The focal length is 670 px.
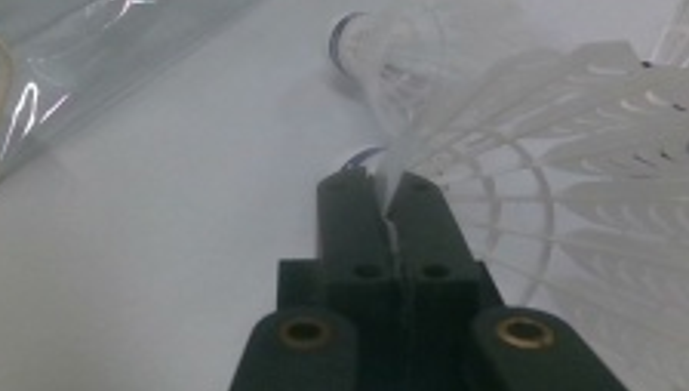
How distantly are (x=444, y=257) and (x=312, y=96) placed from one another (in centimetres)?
19.7

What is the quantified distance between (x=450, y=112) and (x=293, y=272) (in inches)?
2.37

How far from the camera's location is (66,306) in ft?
0.77

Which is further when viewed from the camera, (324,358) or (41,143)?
(41,143)

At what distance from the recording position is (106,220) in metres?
0.26

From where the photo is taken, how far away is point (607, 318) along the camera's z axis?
0.14 meters

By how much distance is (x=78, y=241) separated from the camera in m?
0.26

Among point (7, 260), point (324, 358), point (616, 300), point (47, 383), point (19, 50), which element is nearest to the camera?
point (324, 358)

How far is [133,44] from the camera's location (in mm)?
339

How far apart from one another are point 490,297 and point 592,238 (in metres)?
0.06

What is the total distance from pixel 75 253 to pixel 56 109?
0.10 m

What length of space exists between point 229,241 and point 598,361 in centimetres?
17.9

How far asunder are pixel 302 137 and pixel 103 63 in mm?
139

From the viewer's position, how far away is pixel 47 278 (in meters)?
0.25

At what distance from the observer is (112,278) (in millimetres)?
237

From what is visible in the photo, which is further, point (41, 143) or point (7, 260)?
point (41, 143)

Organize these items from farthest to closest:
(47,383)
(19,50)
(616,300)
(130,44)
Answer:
(19,50) → (130,44) → (47,383) → (616,300)

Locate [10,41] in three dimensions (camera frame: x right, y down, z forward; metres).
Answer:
(-0.196, -0.090, 0.379)

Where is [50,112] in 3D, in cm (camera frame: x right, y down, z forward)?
(-14.4, -4.1, 31.8)

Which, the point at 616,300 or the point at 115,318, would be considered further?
the point at 115,318

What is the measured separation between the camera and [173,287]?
0.23 m

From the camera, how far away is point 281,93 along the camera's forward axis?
28.1 centimetres

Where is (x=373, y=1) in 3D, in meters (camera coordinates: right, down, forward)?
(0.013, -0.090, 0.309)
